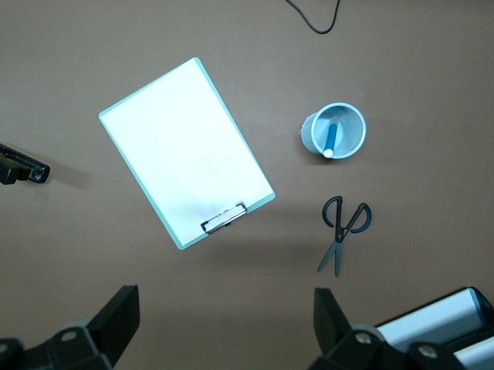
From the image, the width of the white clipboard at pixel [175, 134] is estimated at 22.0cm.
